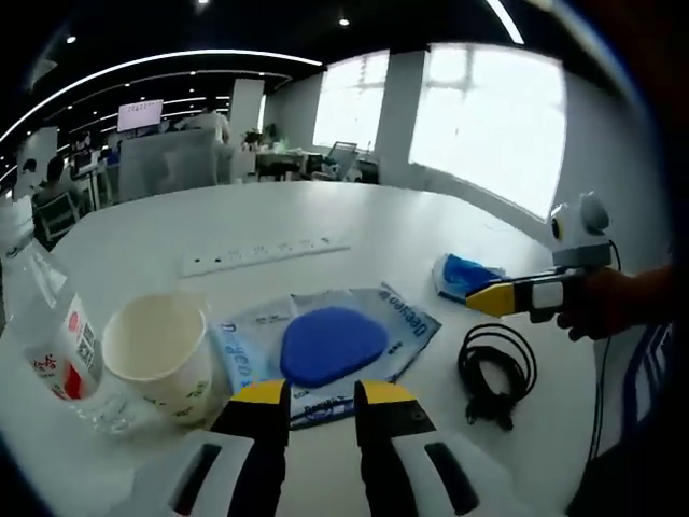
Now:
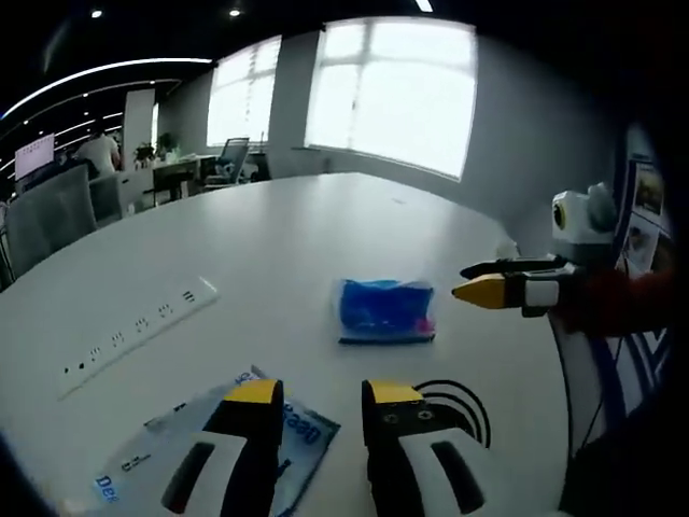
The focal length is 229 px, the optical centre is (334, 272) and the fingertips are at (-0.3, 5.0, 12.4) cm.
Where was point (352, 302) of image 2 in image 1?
[452, 269]
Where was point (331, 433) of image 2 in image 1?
[434, 329]
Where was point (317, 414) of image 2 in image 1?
[427, 314]
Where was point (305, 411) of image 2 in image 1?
[419, 311]
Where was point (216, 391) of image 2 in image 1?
[354, 291]
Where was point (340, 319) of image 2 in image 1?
[443, 277]
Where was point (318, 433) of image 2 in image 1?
[425, 328]
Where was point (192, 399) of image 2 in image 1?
[334, 290]
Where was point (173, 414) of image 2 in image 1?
[321, 295]
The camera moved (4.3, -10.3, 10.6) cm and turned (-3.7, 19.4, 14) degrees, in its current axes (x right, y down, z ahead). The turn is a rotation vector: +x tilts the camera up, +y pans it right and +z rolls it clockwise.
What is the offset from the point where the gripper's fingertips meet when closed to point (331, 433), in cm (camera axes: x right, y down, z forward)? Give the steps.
Match in image 1: (434, 329)
Lens distortion: too large to triangulate
Depth ≈ 16.5 cm
Right of the camera ≈ -0.3 cm
Down from the camera ≈ 14.1 cm
From the fingertips = (right, down, depth) - fingertips = (-0.3, 14.1, 16.5) - (-0.3, 5.0, 12.4) = (0.0, 9.1, 4.1) cm
Between the fingers? no
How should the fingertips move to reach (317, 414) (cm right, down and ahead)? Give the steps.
Match in image 1: (427, 314)
Lens distortion: too large to triangulate
Depth ≈ 17.7 cm
Right of the camera ≈ -1.6 cm
Down from the camera ≈ 12.7 cm
From the fingertips = (right, down, depth) - fingertips = (-1.6, 12.7, 17.7) - (-0.3, 5.0, 12.4) = (-1.3, 7.7, 5.3) cm
Between the fingers? no
